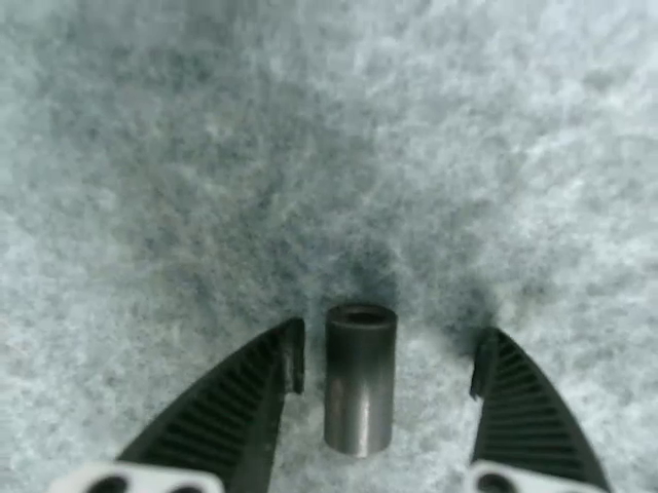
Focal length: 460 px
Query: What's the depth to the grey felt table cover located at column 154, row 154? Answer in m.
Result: 0.119 m.
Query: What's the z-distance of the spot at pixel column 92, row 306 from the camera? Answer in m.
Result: 0.129 m.
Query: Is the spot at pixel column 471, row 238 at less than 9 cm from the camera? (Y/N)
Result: N.
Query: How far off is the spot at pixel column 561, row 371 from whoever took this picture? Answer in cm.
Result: 11.7 cm.
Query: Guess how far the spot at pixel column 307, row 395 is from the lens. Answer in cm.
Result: 12.7 cm.
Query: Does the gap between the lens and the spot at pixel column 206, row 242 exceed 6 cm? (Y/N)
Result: Y.
